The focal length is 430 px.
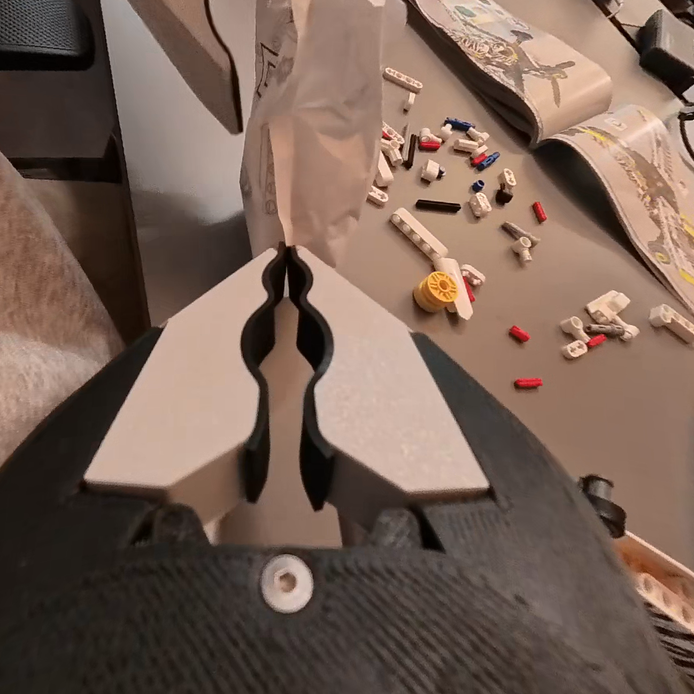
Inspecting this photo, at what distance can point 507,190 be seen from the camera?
298 mm

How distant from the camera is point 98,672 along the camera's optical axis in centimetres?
4.6

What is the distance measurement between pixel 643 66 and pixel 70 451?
2.157 ft

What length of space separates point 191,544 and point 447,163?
29.5 centimetres

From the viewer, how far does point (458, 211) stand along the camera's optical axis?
27.9 cm

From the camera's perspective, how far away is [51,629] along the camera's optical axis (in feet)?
0.155

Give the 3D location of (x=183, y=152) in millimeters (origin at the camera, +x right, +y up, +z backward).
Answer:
(-89, 107, -210)

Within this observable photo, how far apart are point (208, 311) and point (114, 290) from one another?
16.3cm

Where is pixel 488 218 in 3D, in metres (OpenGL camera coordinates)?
(0.091, 0.089, -0.288)

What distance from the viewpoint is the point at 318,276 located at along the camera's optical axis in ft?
0.370

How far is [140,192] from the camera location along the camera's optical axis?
192 mm

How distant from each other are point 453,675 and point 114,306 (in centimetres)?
21.9

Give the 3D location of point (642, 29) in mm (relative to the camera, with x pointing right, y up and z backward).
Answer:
(364, 403, -537)

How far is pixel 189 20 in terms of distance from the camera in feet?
0.372

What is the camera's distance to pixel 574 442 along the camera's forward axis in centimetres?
24.6

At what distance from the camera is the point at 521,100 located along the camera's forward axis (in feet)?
1.063
